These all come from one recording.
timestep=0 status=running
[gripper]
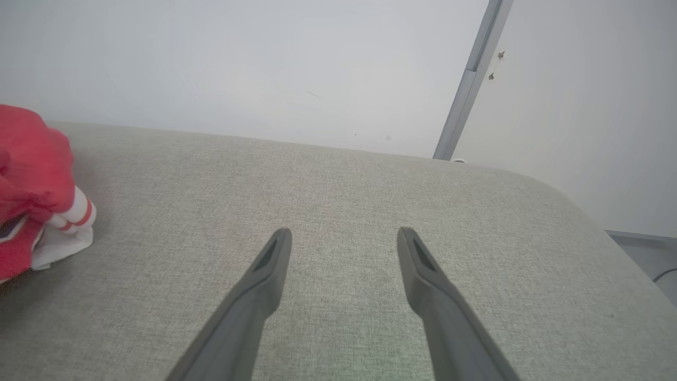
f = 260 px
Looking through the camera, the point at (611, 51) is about 49cm away.
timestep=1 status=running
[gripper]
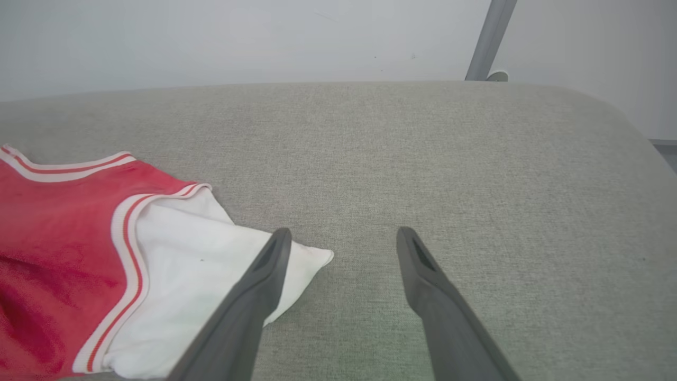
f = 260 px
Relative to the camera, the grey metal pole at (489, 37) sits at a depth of 44cm.
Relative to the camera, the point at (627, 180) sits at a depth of 22cm.
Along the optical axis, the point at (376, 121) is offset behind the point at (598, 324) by 11cm.
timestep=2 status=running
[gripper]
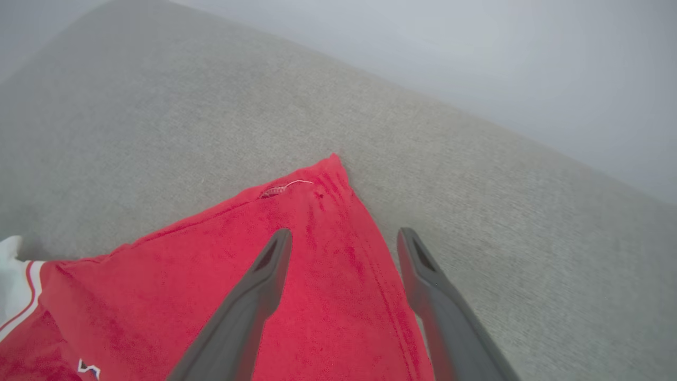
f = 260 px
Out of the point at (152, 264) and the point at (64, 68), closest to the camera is the point at (152, 264).
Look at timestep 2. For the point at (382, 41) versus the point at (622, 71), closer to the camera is the point at (622, 71).
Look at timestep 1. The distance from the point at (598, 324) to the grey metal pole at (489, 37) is 46cm.
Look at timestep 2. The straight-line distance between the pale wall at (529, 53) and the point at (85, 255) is 53cm.
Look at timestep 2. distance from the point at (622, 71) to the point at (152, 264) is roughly 52cm
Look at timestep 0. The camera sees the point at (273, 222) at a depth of 21cm.
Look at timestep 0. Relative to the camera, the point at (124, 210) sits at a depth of 20cm.
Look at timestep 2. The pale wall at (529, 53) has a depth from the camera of 32cm.
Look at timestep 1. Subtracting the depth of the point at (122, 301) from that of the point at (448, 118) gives 12cm.
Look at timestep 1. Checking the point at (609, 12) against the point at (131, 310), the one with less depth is the point at (131, 310).
